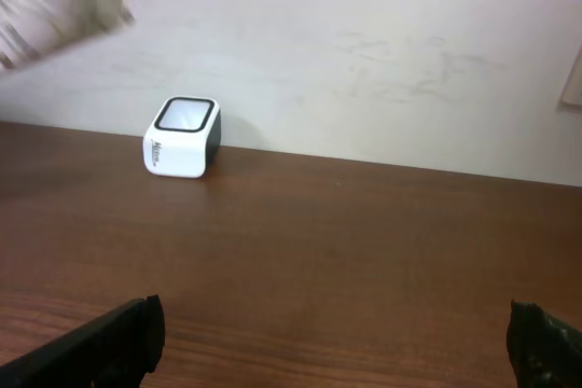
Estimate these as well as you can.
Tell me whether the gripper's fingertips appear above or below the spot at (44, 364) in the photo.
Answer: Above.
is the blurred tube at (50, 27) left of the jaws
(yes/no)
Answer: yes
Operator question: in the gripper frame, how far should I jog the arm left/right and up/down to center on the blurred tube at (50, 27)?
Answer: Left: 171 mm, up: 75 mm.
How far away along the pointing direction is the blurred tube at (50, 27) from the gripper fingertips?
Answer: About 162 mm.
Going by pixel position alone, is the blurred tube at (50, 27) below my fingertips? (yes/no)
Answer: No.
